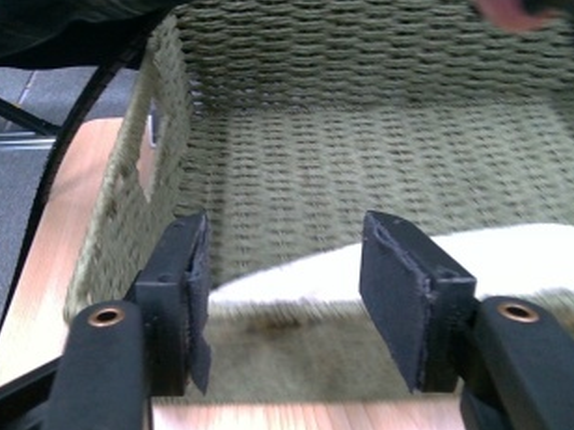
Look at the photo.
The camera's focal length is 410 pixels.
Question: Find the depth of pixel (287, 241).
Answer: about 0.295 meters

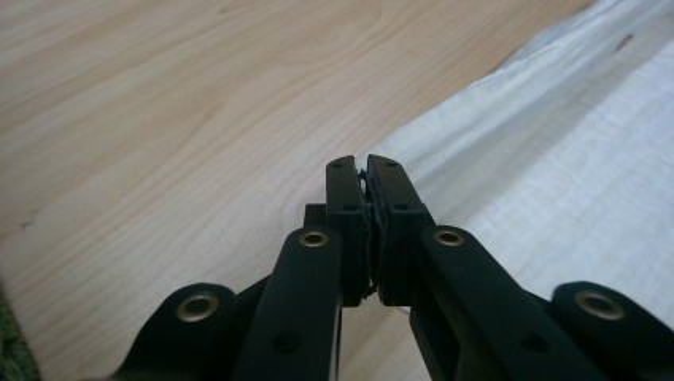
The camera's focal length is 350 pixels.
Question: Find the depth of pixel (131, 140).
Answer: about 0.176 meters

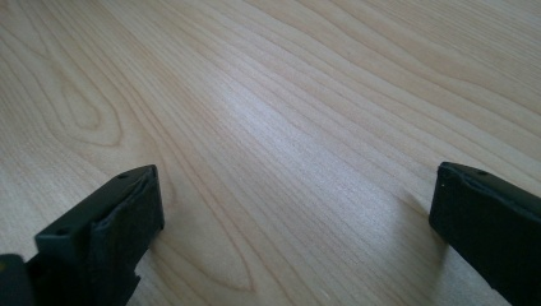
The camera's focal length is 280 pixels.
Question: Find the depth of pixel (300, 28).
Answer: about 0.140 meters

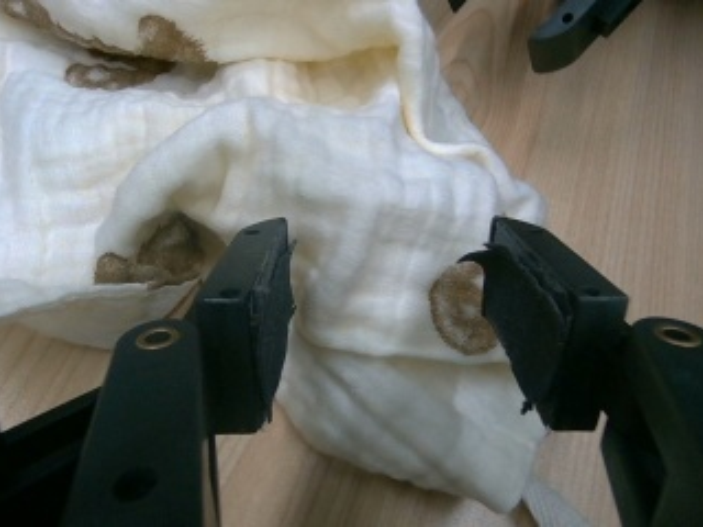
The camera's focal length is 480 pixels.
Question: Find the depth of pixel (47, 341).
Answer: about 0.113 meters

